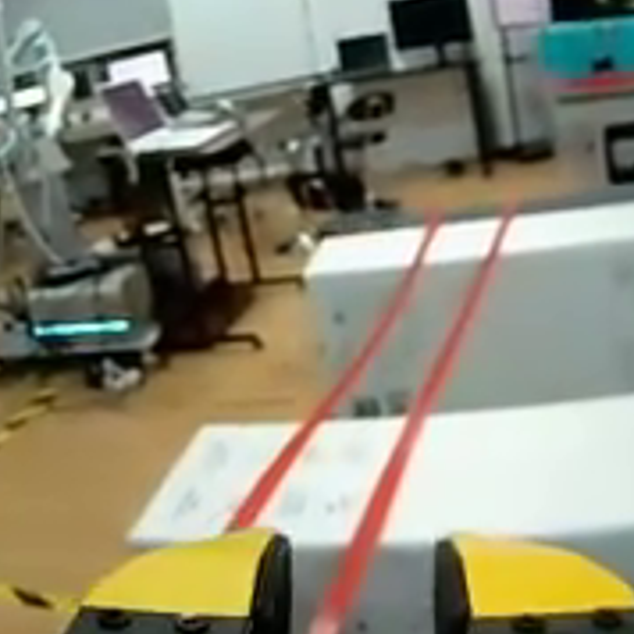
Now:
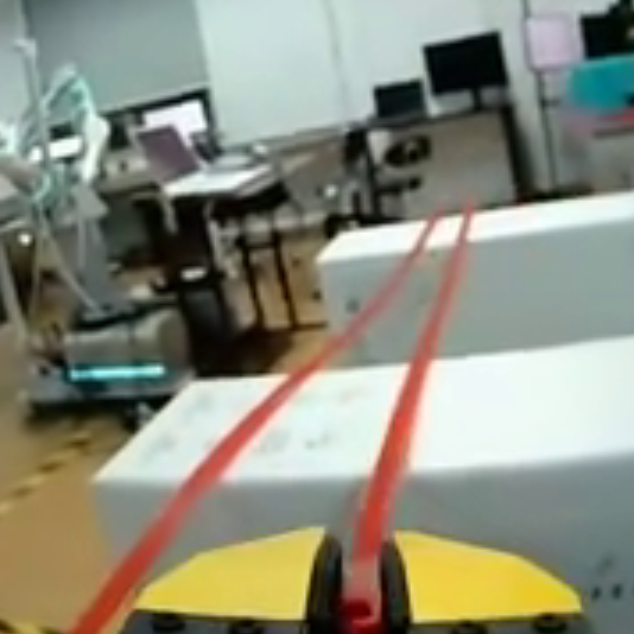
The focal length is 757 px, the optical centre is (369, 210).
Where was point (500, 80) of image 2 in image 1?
[465, 35]
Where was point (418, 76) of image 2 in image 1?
[383, 30]
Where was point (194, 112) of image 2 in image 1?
[157, 63]
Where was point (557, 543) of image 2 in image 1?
hidden
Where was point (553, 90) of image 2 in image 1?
[518, 48]
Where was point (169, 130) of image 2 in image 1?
[133, 85]
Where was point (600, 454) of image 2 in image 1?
[590, 527]
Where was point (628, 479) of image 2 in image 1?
[614, 547]
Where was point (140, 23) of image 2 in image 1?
out of view
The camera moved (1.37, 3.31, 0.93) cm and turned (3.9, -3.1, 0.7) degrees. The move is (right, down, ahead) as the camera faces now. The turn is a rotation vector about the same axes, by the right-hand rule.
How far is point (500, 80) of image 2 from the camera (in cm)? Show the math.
In image 1: (465, 35)
Lens distortion: small
Corrected for the turn = (465, 35) rotated by (-3.9, 3.1, -0.7) degrees = (504, 86)
Disparity in y = 86 − 80 = 6 px, too small to triangulate
Depth ≈ 453.9 cm
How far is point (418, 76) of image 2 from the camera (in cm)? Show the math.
In image 1: (383, 30)
Lens distortion: small
Corrected for the turn = (383, 30) rotated by (-3.9, 3.1, -0.7) degrees = (422, 83)
Disparity in y = 83 − 76 = 7 px, too small to triangulate
Depth ≈ 494.8 cm
